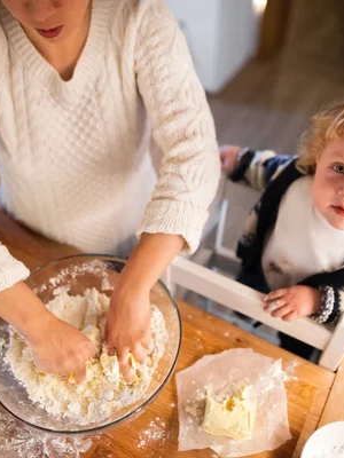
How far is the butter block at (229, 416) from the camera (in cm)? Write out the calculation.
Opposite edges: (203, 414), (256, 413)
Physical size ≈ 8.1 cm
Apparent size = √((256 − 203)² + (414 − 413)²) = 53 px
Focal length ≈ 460 px
Distance = focal length × physical size ÷ apparent size = 460 × 8.1 ÷ 53 = 70.3 cm
